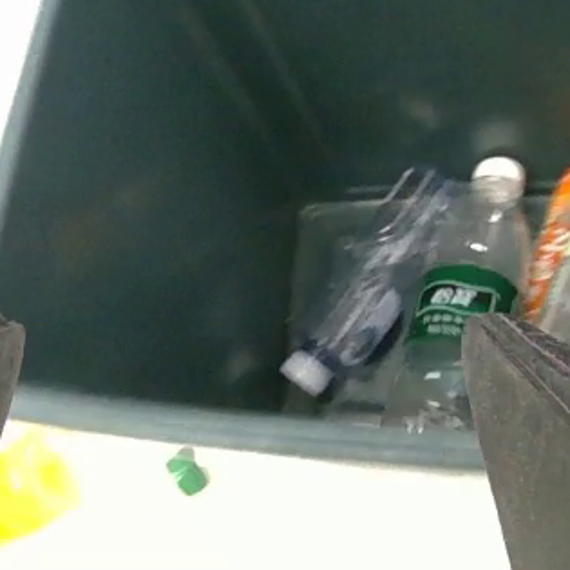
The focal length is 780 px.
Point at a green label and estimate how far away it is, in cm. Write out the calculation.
Location: (467, 292)
Endpoints: (418, 302), (513, 302)
Size in the image = 513 − 418 = 95 px
Real size ≈ 6.0 cm
Distance = focal length × real size / size in the image = 780 × 6.0 / 95 = 49.3 cm
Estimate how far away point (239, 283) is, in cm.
49.9
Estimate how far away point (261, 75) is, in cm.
49.3
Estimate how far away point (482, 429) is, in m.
0.137
